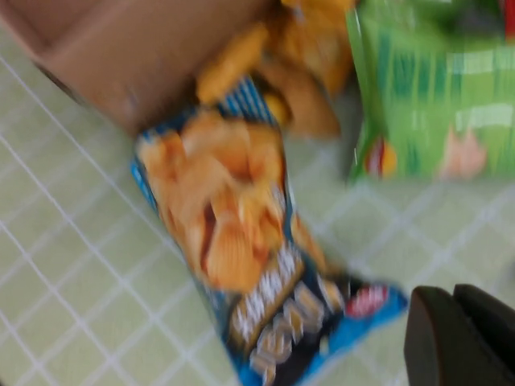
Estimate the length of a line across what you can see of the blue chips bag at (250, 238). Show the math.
Real size ~ 21.6 cm
Edge pixels: (168, 122), (333, 354)
Apparent size = sqrt((333 - 168)**2 + (354 - 122)**2) = 285 px
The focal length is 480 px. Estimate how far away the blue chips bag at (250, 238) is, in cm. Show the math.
Depth = focal length * real size / apparent size = 480 * 21.6 / 285 = 36.4 cm
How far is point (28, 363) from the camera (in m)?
0.402
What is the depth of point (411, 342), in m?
0.111
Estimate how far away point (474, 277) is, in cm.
35.7
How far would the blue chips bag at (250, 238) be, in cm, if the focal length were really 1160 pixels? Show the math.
Depth = focal length * real size / apparent size = 1160 * 21.6 / 285 = 87.9 cm
